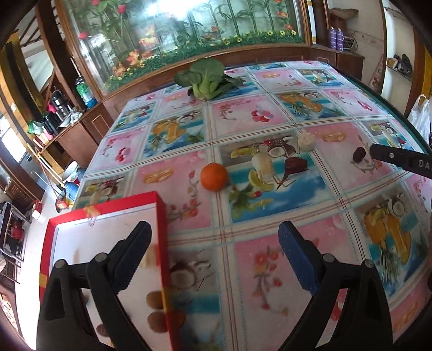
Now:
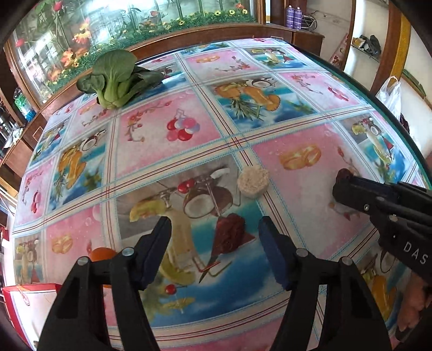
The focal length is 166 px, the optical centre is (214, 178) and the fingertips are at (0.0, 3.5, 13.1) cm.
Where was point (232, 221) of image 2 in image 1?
[296, 160]
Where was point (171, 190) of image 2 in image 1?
[259, 143]
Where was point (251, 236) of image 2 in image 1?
[306, 168]
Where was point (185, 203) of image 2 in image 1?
[268, 150]
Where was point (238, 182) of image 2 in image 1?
[298, 142]
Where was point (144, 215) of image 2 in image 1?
[241, 154]
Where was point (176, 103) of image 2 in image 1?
[254, 102]
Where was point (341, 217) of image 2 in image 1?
[359, 170]
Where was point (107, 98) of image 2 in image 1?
[202, 91]
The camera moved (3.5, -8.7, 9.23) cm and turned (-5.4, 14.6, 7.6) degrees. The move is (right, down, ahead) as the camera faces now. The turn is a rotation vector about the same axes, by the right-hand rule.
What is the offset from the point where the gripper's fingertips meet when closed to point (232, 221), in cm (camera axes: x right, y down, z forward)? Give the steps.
Same point in image 1: (296, 160)
Lens distortion: small
With the camera's turn undone = (296, 160) rotated by (5.4, -14.6, -7.6) degrees = (246, 139)
Parallax in y = 139 - 221 = -82 px
Pixels from centre = 139 - 178 = -39 px
Depth = (focal length × move down - pixels from centre × move ahead) / parallax = (166 × (-8.7) - (-39) × 9.23) / (-82) = (-1444.2 - (-359.97)) / (-82) = -1084.23 / (-82) = 13.2 cm
Right of the camera = (x - centre x) × depth / focal length = (232 - 214) × 13.2 / 166 = 1.4 cm
Down from the camera = (y - centre y) × depth / focal length = (221 - 178) × 13.2 / 166 = 3.4 cm
From the fingertips = (right, down, depth) - fingertips = (1.4, 3.4, 13.2) - (0.0, 3.5, 13.1) = (1.4, -0.1, 0.1) cm
If I closed now, would that point be between the fingertips? yes
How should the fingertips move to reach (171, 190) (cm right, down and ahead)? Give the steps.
Same point in image 1: (259, 143)
Lens distortion: small
With the camera's turn undone = (259, 143) rotated by (5.4, -14.6, -7.6) degrees = (210, 125)
Parallax in y = 125 - 190 = -65 px
Pixels from centre = 125 - 178 = -53 px
Depth = (focal length × move down - pixels from centre × move ahead) / parallax = (166 × (-8.7) - (-53) × 9.23) / (-65) = (-1444.2 - (-489.19)) / (-65) = -955.01 / (-65) = 14.7 cm
Right of the camera = (x - centre x) × depth / focal length = (171 - 214) × 14.7 / 166 = -3.8 cm
Down from the camera = (y - centre y) × depth / focal length = (190 - 178) × 14.7 / 166 = 1.1 cm
From the fingertips = (right, down, depth) - fingertips = (-3.8, 1.1, 14.7) - (0.0, 3.5, 13.1) = (-3.8, -2.4, 1.6) cm
If I closed now, would that point be between the fingertips? no
